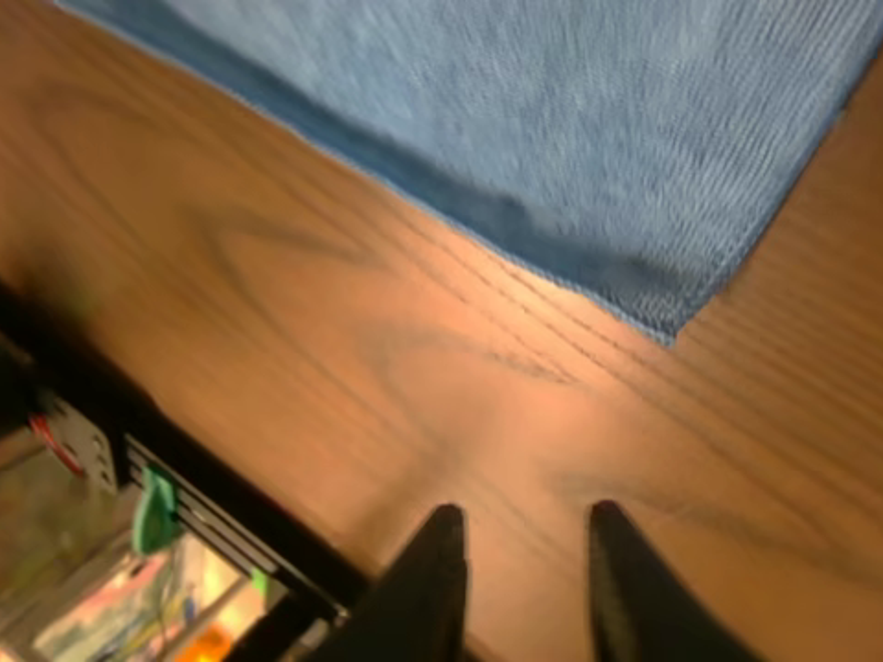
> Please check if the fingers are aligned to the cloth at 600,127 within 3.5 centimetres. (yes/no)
No
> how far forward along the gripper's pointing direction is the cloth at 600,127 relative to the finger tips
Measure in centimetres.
9.5 centimetres
